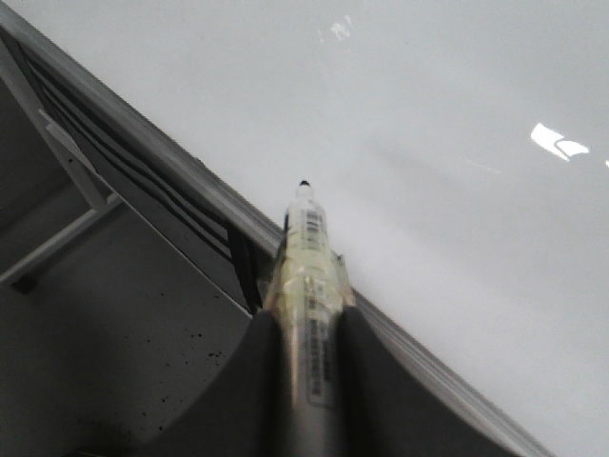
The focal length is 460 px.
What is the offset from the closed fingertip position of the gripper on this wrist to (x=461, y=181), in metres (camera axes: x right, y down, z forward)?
(0.076, -0.051, 0.119)

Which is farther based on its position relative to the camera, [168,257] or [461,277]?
[168,257]

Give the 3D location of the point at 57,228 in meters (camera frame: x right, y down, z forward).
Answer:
(-0.689, 0.028, 1.291)

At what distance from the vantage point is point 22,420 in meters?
1.055

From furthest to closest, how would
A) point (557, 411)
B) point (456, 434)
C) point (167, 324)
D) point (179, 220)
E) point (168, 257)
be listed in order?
point (168, 257) > point (167, 324) > point (179, 220) > point (557, 411) > point (456, 434)

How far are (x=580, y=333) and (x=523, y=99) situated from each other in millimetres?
113

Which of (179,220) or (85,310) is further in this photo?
(85,310)

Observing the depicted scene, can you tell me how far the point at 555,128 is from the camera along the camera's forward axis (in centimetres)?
21.0

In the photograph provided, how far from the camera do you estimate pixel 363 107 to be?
0.842 feet

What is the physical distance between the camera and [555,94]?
20.7 centimetres

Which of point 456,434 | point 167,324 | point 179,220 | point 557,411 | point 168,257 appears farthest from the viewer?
point 168,257

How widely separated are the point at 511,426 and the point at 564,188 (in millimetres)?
130

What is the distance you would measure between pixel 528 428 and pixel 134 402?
1.022 m

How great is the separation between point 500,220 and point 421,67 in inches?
3.39

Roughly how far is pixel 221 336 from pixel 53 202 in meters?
0.630

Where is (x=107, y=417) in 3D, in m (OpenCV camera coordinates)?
(-0.453, 0.447, 1.058)

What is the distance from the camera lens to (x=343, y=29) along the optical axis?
254 millimetres

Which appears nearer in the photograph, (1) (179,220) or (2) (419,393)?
(2) (419,393)

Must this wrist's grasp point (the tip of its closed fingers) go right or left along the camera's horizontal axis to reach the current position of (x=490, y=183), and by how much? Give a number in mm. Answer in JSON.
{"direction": "right", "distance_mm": 88}

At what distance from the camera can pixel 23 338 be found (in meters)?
1.157

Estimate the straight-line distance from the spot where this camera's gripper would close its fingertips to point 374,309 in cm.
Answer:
16.9

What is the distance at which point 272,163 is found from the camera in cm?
29.8

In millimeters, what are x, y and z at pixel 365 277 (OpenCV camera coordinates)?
(34, 35, 279)

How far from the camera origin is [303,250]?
13.3cm

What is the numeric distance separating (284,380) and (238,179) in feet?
0.768

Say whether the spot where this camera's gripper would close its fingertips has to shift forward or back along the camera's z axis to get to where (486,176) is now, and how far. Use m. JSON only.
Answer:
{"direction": "forward", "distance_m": 0.112}

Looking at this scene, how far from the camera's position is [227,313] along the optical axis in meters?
1.168
